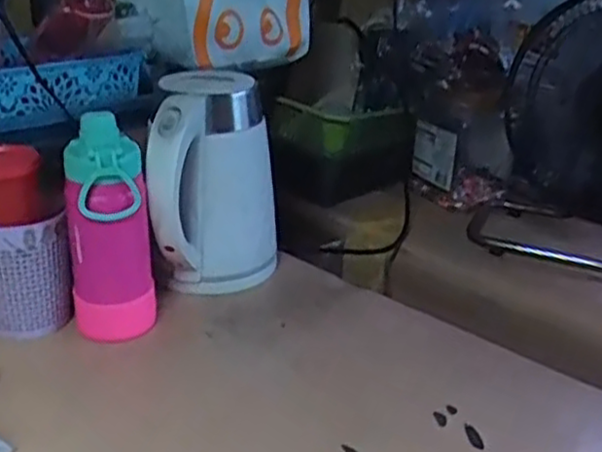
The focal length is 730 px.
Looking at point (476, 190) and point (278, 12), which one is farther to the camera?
point (476, 190)

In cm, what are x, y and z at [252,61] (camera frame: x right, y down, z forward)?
(-6.1, -20.4, 91.1)

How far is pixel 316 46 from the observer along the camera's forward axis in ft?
3.604

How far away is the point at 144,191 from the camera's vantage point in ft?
2.196

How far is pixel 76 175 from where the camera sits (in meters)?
0.628

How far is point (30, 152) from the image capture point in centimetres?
66.1

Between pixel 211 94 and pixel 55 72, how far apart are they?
16.3 centimetres

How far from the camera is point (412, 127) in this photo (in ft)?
3.506

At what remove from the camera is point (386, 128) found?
106.0cm

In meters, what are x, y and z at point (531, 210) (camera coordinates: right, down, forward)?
(0.323, -0.021, 1.041)

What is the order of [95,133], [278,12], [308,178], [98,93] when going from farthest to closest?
[308,178], [278,12], [98,93], [95,133]

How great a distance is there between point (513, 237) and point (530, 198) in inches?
5.49

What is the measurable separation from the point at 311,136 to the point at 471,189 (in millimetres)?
255

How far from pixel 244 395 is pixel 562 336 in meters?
0.382

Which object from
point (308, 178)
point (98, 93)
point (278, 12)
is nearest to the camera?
point (98, 93)

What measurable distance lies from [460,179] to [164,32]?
1.520ft

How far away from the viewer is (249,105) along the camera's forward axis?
763 millimetres

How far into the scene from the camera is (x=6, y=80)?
2.332 ft

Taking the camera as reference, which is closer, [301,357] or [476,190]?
[301,357]

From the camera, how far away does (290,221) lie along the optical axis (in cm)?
106.3

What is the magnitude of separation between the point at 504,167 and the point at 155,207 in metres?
0.573

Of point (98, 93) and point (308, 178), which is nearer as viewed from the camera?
point (98, 93)

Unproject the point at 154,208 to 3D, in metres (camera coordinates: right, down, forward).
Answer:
(-0.141, -0.016, 0.696)
